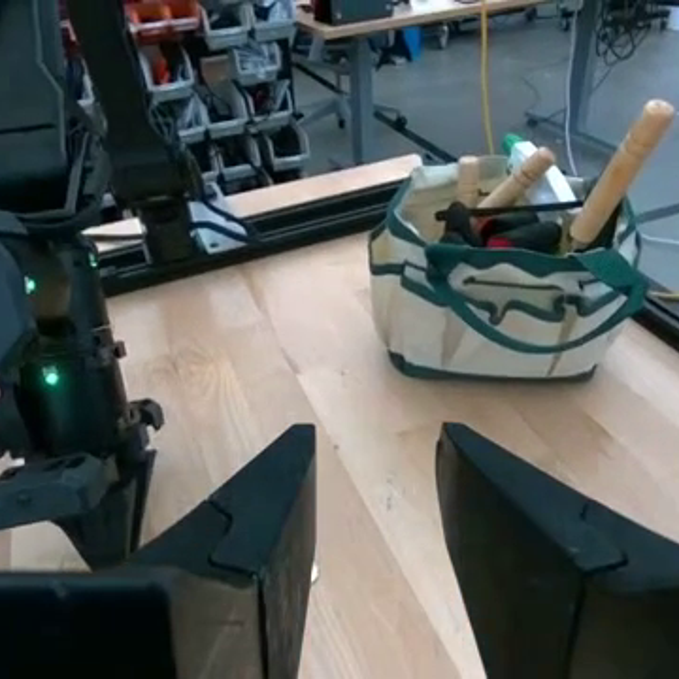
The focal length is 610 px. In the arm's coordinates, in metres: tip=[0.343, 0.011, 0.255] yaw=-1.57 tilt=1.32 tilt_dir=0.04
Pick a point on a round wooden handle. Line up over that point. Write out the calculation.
Round wooden handle: at (653, 123)
Where the gripper would land: below the picture
Offset right in the picture ≈ 0.168 m
Offset up in the picture ≈ 0.260 m
Picture right, in the arm's axes = (cos(yaw), sin(yaw)) = (cos(-1.57), sin(-1.57)) = (0.001, -1.000)
Picture up, in the arm's axes = (-sin(yaw), cos(yaw)) = (1.000, 0.001)
Move = offset right * picture right + offset up * picture up = 0.168 * (0.001, -1.000) + 0.260 * (1.000, 0.001) = (0.260, -0.168) m
New position = tip + move = (0.343, 0.011) + (0.260, -0.168) = (0.603, -0.157) m
Length of the move = sqrt(0.260^2 + (-0.168)^2) = 0.310 m
Lined up already (within 0.02 m)? 0.310 >= 0.02, so no
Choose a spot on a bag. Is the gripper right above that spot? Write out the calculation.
Bag: at (510, 314)
Where the gripper would land: below the picture
Offset right in the picture ≈ 0.101 m
Offset up in the picture ≈ 0.279 m
Picture right, in the arm's axes = (cos(yaw), sin(yaw)) = (cos(-1.57), sin(-1.57)) = (0.001, -1.000)
Picture up, in the arm's axes = (-sin(yaw), cos(yaw)) = (1.000, 0.001)
Move = offset right * picture right + offset up * picture up = 0.101 * (0.001, -1.000) + 0.279 * (1.000, 0.001) = (0.279, -0.101) m
New position = tip + move = (0.343, 0.011) + (0.279, -0.101) = (0.622, -0.090) m
Length of the move = sqrt(0.279^2 + (-0.101)^2) = 0.297 m
Lined up (within 0.02 m)? 0.297 >= 0.02, so no
